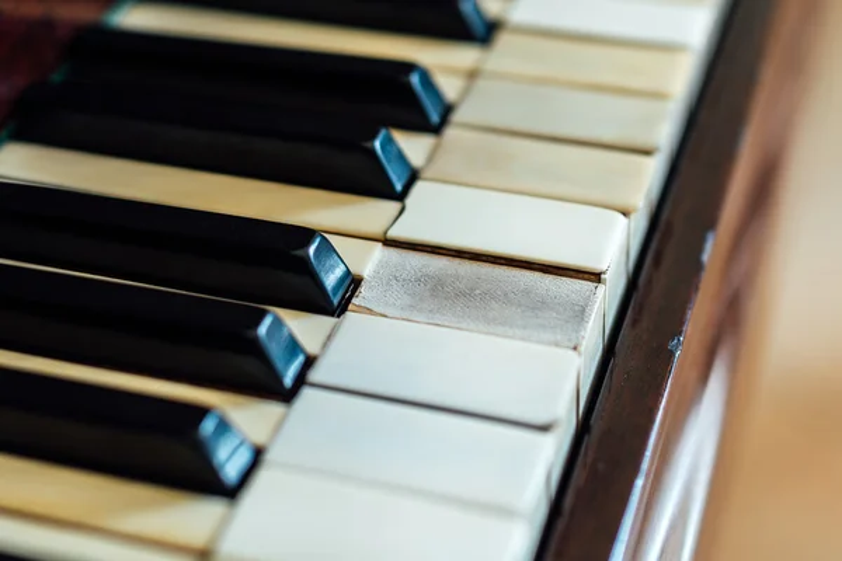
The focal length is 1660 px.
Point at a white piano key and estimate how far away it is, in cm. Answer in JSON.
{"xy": [418, 450], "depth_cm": 28.2}
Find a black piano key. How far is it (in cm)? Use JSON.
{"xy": [216, 136], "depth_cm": 34.4}
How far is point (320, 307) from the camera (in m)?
0.307
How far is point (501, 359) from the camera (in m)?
0.295
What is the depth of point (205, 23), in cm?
39.1
